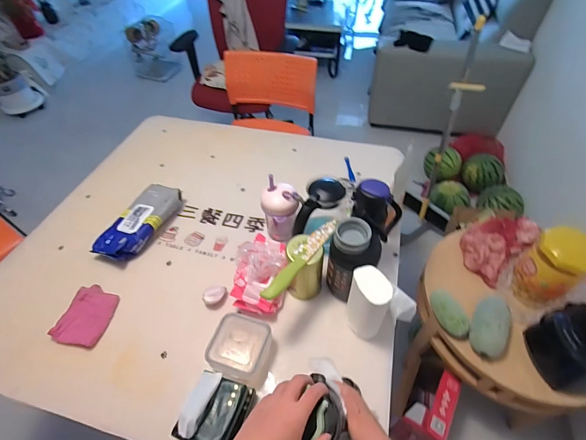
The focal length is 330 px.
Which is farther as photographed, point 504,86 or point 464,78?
point 504,86

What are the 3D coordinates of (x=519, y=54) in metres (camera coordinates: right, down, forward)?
(1.254, -0.916, 1.821)

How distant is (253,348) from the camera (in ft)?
2.139

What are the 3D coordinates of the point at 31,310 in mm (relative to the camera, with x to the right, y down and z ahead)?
(-601, 209, 756)

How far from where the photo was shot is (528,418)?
1.222 meters

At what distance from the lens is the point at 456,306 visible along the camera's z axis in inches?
36.64

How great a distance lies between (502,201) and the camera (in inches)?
66.97

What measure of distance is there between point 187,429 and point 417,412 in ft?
2.640

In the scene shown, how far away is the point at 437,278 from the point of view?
1110 millimetres

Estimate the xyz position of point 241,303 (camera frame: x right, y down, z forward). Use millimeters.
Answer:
(-116, 188, 738)

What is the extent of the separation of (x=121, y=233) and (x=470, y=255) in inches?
43.31

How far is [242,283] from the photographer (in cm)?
73.9

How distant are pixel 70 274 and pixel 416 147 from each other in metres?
1.899

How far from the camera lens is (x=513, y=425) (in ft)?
4.057

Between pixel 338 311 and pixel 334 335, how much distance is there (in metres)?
0.057

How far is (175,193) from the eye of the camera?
952 millimetres

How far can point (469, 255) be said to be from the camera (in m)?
1.127

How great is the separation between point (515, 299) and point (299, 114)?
1.883 metres

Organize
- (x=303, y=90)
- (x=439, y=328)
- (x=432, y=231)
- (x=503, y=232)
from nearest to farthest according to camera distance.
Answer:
(x=439, y=328) < (x=503, y=232) < (x=303, y=90) < (x=432, y=231)

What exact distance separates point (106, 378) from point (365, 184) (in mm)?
668

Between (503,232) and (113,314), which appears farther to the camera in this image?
(503,232)

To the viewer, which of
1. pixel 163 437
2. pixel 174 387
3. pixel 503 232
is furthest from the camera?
pixel 503 232
